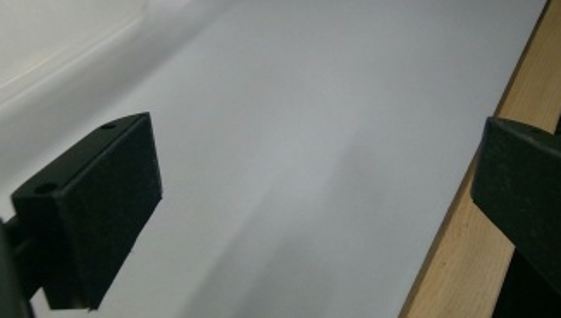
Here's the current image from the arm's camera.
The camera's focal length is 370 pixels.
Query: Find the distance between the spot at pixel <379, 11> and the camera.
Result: 0.225 m
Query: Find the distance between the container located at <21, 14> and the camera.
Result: 0.153 m
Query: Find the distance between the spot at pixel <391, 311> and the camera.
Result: 0.132 m
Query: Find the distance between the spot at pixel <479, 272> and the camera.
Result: 0.142 m
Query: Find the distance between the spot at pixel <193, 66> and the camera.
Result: 0.193 m
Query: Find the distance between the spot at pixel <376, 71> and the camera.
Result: 0.198 m
